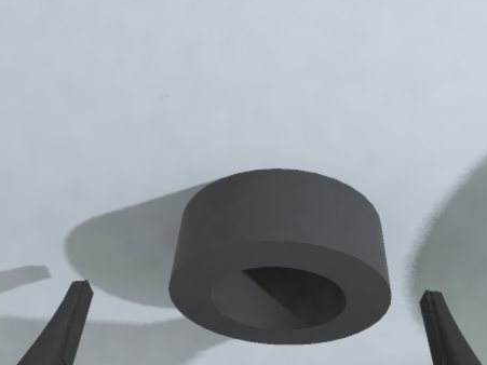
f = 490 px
[request] Test item: indicate whether the point at (27, 0) is located left or right of the gripper.
[reply] left
[request] Test item: indicate whether the point at (71, 237) is located left or right of the gripper.
[reply] left
[request] Test item: indicate whether the point at (186, 337) is located left or right of the gripper.
[reply] left
[request] What's the straight-line gap from fingertip to the roll of tape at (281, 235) (metres)? Roughly is fine. Leave out the unit.
[reply] 0.04
